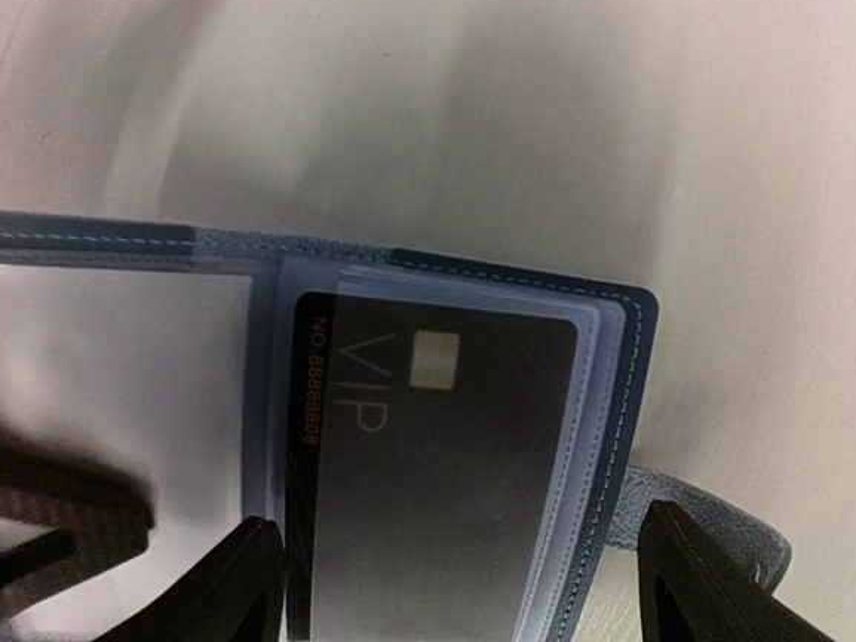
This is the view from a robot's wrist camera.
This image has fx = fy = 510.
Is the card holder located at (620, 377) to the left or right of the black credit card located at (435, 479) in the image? right
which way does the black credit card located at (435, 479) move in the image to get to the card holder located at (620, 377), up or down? up
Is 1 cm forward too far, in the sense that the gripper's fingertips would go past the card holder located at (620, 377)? no
